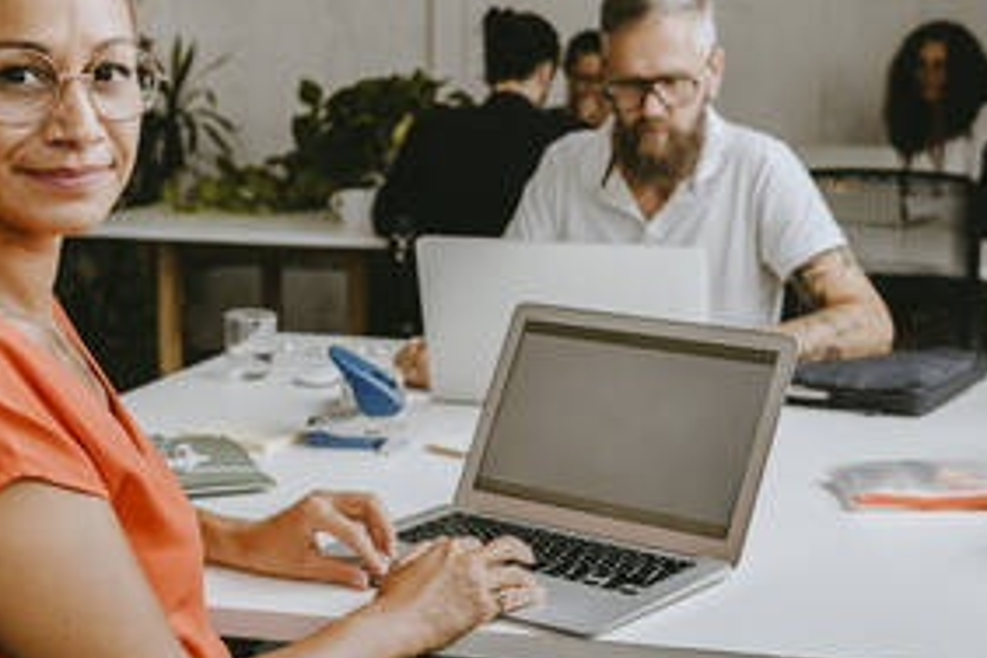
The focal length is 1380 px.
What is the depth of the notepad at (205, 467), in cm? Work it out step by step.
Endpoints: (150, 436), (274, 485)
Actual size ≈ 16.1 cm
Size in pixels = √((274 − 150)² + (485 − 436)²) = 133 px
Depth = focal length × actual size ÷ size in pixels = 1380 × 16.1 ÷ 133 = 167.1 cm
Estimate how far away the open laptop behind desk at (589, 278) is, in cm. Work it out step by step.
Endpoints: (421, 316), (710, 316)
Actual size ≈ 39.4 cm
Size in pixels = 710 − 421 = 289 px
Depth = focal length × actual size ÷ size in pixels = 1380 × 39.4 ÷ 289 = 188.1 cm
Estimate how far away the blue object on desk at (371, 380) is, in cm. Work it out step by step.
Endpoints: (340, 344), (381, 417)
Actual size ≈ 11.6 cm
Size in pixels = √((381 − 340)² + (417 − 344)²) = 84 px
Depth = focal length × actual size ÷ size in pixels = 1380 × 11.6 ÷ 84 = 190.6 cm
